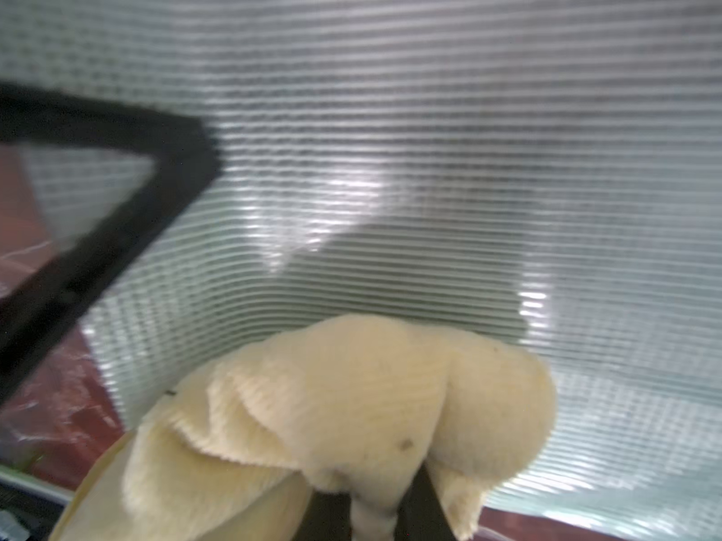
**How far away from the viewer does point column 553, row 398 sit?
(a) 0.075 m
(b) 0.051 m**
(a)

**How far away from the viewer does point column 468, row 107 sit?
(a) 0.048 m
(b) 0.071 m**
(b)

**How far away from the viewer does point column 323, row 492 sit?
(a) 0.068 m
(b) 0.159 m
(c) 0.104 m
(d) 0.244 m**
(a)

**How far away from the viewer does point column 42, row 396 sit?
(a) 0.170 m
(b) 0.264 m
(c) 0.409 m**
(a)

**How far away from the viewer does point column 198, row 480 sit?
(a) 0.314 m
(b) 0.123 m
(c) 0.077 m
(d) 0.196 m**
(c)

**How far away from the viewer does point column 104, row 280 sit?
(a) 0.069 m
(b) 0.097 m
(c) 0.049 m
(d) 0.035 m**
(a)

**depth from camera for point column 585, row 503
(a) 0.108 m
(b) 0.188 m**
(a)

